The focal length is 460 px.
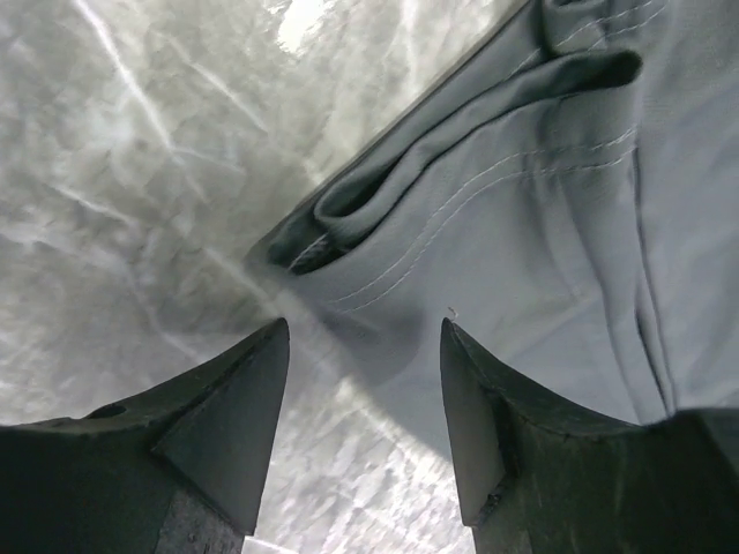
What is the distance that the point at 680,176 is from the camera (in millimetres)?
188

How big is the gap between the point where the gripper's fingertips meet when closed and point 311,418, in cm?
5.3

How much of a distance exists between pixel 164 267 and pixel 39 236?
2.9 cm

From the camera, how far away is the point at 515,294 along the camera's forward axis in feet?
0.608

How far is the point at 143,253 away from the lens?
0.121 metres

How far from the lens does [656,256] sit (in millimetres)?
205

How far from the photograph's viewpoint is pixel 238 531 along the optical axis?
0.098 meters

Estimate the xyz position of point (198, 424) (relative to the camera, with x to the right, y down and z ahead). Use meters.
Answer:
(-0.030, 0.025, 0.076)

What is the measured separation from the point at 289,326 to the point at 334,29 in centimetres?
9.0

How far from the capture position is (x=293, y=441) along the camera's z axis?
0.594 ft

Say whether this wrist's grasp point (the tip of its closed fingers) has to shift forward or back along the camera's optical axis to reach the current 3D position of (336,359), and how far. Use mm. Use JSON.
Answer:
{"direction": "forward", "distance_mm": 19}

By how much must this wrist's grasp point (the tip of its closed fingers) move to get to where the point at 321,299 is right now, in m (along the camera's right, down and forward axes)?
(-0.014, -0.010, 0.001)

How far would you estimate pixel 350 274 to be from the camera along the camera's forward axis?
14.6 cm

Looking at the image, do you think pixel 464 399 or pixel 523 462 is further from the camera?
pixel 464 399

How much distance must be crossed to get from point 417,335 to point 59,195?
0.121 m

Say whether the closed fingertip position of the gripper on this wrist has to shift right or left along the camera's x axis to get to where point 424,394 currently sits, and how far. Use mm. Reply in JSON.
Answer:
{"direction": "right", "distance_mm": 25}

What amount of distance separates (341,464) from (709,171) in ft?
0.678

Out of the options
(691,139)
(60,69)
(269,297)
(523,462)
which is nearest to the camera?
(523,462)

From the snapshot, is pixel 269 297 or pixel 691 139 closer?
pixel 269 297

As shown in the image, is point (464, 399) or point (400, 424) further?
point (400, 424)

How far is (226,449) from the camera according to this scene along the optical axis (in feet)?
0.295

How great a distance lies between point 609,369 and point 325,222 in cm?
18.5

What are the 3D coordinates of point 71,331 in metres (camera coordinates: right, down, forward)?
(-0.085, 0.016, 0.124)

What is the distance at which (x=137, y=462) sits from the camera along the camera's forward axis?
58mm

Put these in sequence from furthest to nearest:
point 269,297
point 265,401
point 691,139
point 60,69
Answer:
point 691,139 → point 269,297 → point 265,401 → point 60,69

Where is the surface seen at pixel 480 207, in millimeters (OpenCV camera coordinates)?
(35, -23, 156)
